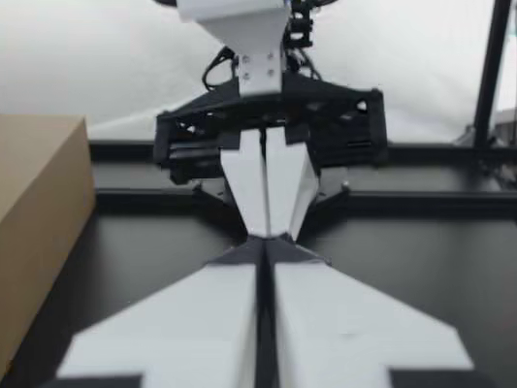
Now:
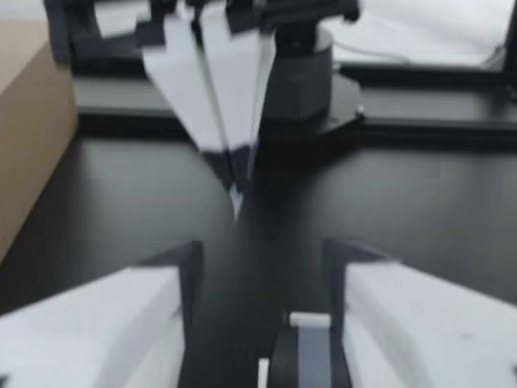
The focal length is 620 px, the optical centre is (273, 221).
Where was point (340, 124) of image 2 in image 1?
[328, 197]
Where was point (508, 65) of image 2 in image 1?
[478, 142]
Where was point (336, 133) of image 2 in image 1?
[323, 205]
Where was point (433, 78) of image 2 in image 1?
[411, 154]
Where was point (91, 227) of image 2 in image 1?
[109, 293]
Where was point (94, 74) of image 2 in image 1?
[107, 159]
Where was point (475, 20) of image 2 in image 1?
[447, 103]
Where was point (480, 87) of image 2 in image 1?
[454, 162]
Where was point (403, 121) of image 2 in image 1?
[385, 193]
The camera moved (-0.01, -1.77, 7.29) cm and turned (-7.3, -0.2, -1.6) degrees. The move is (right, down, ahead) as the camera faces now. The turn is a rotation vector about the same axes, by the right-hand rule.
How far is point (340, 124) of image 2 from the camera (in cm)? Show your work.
In image 1: (328, 197)
Lens distortion: small
Without the rotation = (328, 197) rotated by (7.3, 0.2, 1.6) degrees = (333, 119)
Disparity in x = 333 - 340 = -7 px, too small to triangulate
Depth ≈ 67.5 cm
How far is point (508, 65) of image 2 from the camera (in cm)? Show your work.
In image 1: (478, 142)
Lens distortion: small
Without the rotation = (478, 142) rotated by (7.3, 0.2, 1.6) degrees = (489, 66)
Disparity in x = 489 - 508 = -19 px
Pixels from centre = 489 - 273 = 216 px
Depth = (focal length × move right - pixels from centre × move ahead) / disparity = (620 × (-0.01) - 216 × 7.29) / (-19) = (-6.2 - 1574.64) / (-19) = -1580.84 / (-19) = 83.2 cm
